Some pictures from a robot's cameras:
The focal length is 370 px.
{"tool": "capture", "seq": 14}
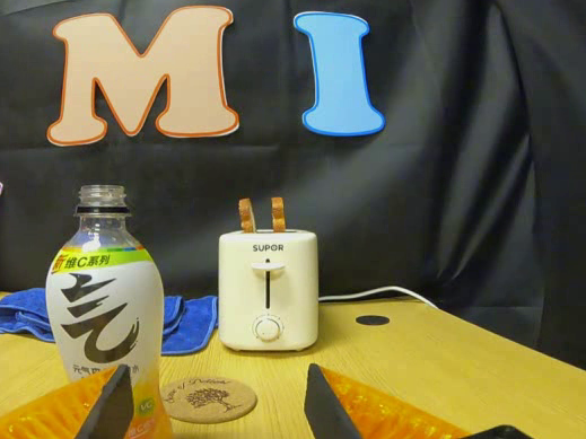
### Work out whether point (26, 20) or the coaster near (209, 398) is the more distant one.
Point (26, 20).

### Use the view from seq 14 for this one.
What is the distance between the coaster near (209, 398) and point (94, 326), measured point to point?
22.2 cm.

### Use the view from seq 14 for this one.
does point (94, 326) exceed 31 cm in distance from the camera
No.

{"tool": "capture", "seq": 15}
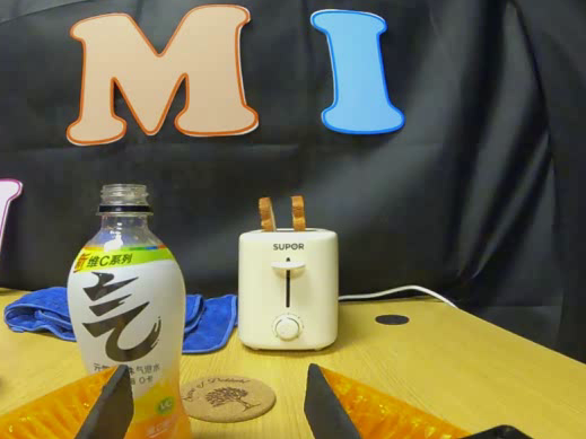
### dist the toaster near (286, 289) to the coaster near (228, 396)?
18.0 cm.

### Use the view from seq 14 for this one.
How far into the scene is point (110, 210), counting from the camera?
18.0 cm.

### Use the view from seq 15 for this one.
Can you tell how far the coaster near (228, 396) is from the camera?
32.1 cm.

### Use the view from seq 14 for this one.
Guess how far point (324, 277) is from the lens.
78.3 cm.

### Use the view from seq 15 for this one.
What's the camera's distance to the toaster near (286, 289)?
46.2 cm.

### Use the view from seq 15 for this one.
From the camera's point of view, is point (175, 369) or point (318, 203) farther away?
Point (318, 203).

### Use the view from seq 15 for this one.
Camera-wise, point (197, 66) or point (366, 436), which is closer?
Point (366, 436).

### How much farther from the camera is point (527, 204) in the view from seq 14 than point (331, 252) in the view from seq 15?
32.3 cm.

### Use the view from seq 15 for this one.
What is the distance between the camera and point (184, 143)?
73.2 cm.

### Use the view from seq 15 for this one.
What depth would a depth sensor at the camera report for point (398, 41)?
80.9 cm.

